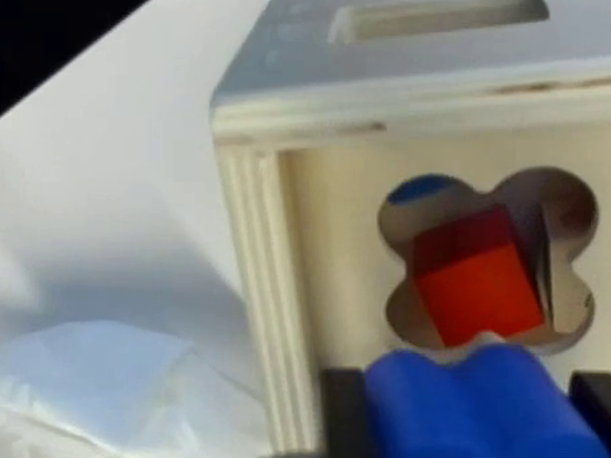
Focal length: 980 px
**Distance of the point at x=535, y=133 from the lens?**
16.9 centimeters

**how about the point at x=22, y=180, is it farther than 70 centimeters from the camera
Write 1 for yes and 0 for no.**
0

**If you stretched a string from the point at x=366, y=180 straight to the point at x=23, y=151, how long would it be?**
18.8 centimeters

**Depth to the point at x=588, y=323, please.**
18.8 centimeters

